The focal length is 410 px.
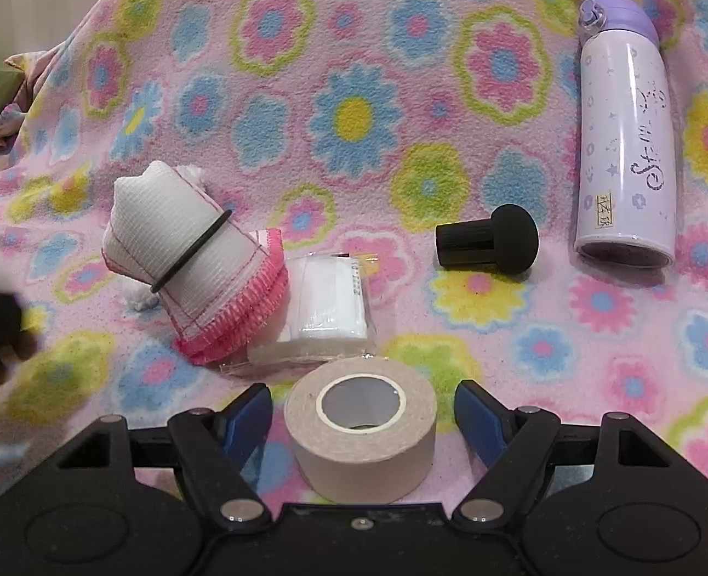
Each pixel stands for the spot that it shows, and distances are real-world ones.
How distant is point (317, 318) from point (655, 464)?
5.17 inches

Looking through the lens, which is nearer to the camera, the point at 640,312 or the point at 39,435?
the point at 39,435

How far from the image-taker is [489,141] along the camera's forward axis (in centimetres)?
23.7

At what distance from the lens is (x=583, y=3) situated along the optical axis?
20.2 cm

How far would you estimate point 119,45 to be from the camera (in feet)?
0.900

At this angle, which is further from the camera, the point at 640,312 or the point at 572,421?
the point at 640,312

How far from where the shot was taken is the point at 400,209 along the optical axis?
25.7 cm

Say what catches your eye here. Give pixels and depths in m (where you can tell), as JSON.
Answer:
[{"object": "lilac flask", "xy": [626, 135], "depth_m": 0.181}, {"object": "beige tape roll", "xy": [361, 425]}, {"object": "small black mushroom-shaped stopper", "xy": [486, 244], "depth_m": 0.209}, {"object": "rolled white cloth", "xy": [165, 222], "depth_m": 0.133}]

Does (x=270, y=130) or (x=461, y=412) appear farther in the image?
(x=270, y=130)

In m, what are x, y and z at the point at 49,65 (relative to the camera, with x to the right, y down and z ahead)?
(-0.360, -0.262, 0.326)

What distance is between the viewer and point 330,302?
172 mm

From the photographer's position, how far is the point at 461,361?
16.7 centimetres

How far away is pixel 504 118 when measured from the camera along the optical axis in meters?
0.232

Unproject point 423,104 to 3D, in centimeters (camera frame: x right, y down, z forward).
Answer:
(4.4, -11.7, 24.1)

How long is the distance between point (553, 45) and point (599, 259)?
0.149 meters

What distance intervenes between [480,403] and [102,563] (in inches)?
3.88

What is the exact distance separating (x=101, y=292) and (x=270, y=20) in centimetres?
22.1

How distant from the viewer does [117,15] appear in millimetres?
260
